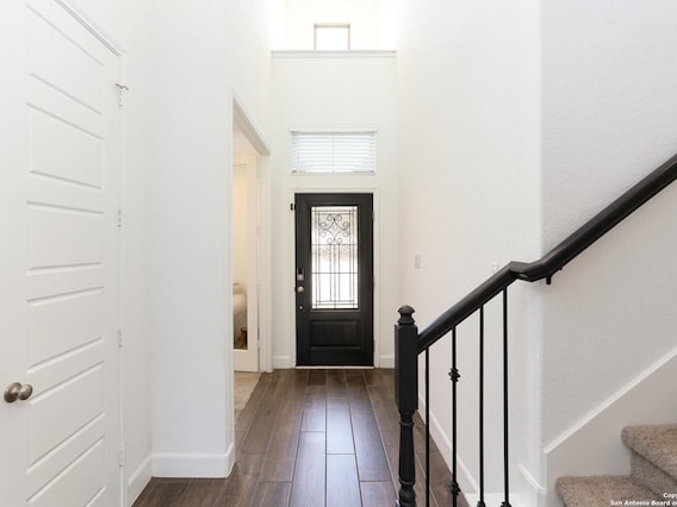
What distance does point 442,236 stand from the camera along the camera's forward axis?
8.19 ft

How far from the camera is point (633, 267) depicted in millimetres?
1347

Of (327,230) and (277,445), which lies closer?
(277,445)

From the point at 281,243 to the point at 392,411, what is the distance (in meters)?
2.14

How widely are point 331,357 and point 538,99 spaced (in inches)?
137

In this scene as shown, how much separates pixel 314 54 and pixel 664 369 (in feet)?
13.9

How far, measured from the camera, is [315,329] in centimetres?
422

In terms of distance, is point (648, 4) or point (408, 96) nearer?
point (648, 4)

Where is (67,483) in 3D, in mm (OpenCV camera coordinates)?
(-1158, 984, 1507)

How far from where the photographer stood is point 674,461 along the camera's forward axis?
3.81 ft

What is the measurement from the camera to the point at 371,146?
14.0ft

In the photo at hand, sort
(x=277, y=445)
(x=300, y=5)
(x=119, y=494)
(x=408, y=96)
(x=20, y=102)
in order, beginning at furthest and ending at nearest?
(x=300, y=5) > (x=408, y=96) > (x=277, y=445) > (x=119, y=494) > (x=20, y=102)

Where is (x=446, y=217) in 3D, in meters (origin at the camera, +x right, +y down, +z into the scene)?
(0.73, -0.25, 2.43)

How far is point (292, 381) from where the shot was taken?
3774mm

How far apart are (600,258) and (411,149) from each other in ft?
7.65

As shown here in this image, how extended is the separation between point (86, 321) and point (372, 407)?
7.71 ft

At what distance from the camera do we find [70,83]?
4.95 feet

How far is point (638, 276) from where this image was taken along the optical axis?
4.42 feet

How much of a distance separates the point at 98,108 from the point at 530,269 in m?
2.02

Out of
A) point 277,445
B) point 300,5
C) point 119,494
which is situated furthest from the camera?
point 300,5

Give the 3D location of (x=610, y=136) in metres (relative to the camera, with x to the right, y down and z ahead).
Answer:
(1.02, -0.44, 1.35)

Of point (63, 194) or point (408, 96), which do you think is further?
point (408, 96)

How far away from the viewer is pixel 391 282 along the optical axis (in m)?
4.21
